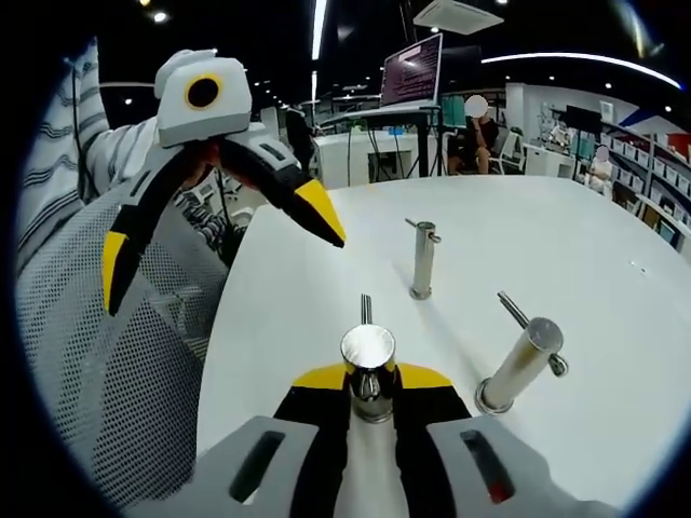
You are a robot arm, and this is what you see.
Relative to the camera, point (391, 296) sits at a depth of 7.4 in.
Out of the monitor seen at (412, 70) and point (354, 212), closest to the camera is point (354, 212).
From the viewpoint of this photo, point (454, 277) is 7.9 in away.
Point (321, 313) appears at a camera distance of 7.0 in.
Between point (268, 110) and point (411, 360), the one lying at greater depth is point (268, 110).
